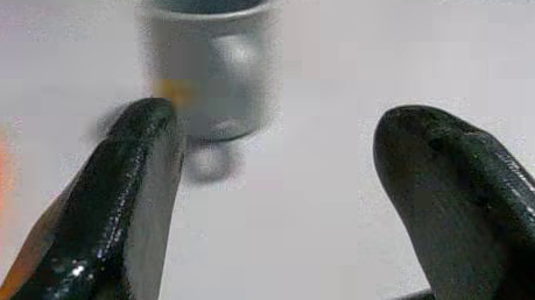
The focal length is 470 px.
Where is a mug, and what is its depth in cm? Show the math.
Position in the image: (212, 56)
Edge pixels: (149, 64), (268, 64)
Apparent size = 268 - 149 = 119 px
Physical size ≈ 7.4 cm
Distance = focal length * physical size / apparent size = 470 * 7.4 / 119 = 29.2 cm
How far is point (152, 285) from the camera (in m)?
0.073
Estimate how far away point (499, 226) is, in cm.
6.3
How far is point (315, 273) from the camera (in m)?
0.206
